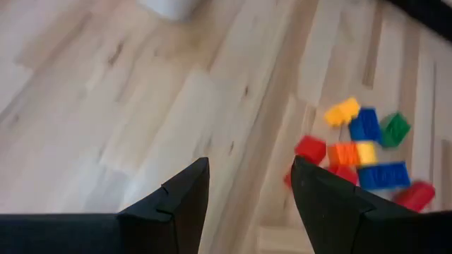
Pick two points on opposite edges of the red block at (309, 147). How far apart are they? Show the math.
Real span ≈ 3.6 cm
Edges: (299, 142), (324, 156)
Span in the image = √((324 - 299)² + (156 - 142)²) = 29 px
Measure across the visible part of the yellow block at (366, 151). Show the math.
Real span ≈ 3.0 cm
Edges: (364, 142), (369, 164)
Span in the image = √((369 - 364)² + (164 - 142)²) = 23 px
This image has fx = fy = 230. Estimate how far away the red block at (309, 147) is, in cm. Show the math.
Depth = focal length · real span / span in the image = 230 · 3.6 / 29 = 28.6 cm
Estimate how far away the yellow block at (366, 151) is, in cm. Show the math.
Depth = focal length · real span / span in the image = 230 · 3.0 / 23 = 30.0 cm
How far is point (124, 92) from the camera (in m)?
0.244
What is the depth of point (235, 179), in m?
0.255
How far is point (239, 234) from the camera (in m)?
0.241
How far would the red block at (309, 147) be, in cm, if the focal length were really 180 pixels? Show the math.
Depth = focal length · real span / span in the image = 180 · 3.6 / 29 = 22.3 cm
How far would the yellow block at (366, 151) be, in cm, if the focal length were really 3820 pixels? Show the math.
Depth = focal length · real span / span in the image = 3820 · 3.0 / 23 = 498.3 cm
